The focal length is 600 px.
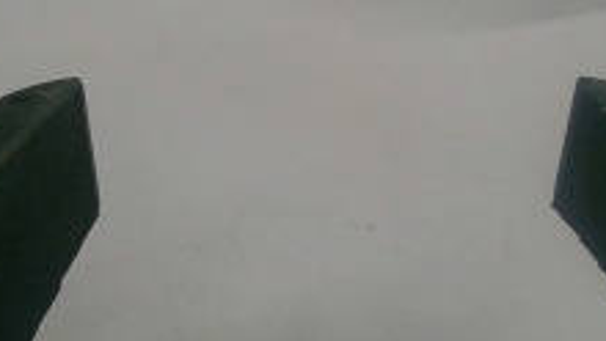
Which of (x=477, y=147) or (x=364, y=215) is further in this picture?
(x=477, y=147)

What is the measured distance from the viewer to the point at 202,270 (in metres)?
0.164

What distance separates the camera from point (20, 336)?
7.9 centimetres

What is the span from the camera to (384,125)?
0.714 ft

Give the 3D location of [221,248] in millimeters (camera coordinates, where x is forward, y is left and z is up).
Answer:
(169, 23, -22)

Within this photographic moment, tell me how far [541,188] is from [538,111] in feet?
0.149

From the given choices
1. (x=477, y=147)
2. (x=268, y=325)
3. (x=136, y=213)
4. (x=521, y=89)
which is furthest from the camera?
(x=521, y=89)

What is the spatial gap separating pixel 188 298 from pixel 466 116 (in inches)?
5.04

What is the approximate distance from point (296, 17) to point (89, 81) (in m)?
0.096

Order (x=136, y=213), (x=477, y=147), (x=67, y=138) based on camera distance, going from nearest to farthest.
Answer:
1. (x=67, y=138)
2. (x=136, y=213)
3. (x=477, y=147)

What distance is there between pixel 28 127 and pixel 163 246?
90 millimetres

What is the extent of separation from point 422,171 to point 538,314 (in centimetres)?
5.9

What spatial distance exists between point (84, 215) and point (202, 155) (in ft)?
0.321

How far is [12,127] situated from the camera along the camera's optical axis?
8.2 centimetres

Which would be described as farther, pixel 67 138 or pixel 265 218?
pixel 265 218

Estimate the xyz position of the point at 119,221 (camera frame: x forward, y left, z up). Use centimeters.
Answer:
(17.2, 5.2, -1.5)

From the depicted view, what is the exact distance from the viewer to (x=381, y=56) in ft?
0.821

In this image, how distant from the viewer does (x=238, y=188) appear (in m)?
0.187

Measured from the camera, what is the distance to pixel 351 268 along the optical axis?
17.0 cm

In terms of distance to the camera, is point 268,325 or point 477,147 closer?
point 268,325

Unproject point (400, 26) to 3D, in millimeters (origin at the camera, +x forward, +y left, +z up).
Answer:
(271, -45, 66)

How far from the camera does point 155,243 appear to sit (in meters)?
0.168

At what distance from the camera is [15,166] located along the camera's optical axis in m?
0.076
